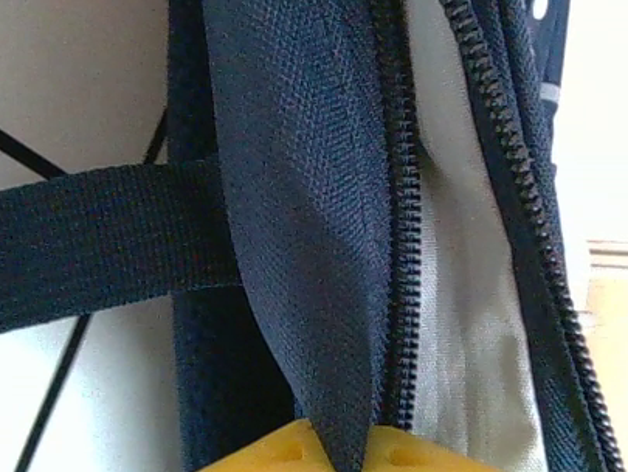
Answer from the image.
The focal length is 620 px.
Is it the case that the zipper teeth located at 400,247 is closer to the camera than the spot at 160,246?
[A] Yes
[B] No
[A]
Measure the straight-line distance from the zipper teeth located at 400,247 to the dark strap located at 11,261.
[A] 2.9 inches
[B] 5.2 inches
[A]
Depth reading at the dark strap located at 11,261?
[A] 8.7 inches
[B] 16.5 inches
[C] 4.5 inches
[C]
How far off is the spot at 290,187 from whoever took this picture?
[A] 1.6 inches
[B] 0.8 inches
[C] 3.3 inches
[C]
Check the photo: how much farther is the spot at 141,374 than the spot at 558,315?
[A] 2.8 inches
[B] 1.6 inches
[A]
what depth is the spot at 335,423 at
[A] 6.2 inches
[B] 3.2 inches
[B]
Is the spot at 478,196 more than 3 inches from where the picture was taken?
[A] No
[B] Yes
[B]
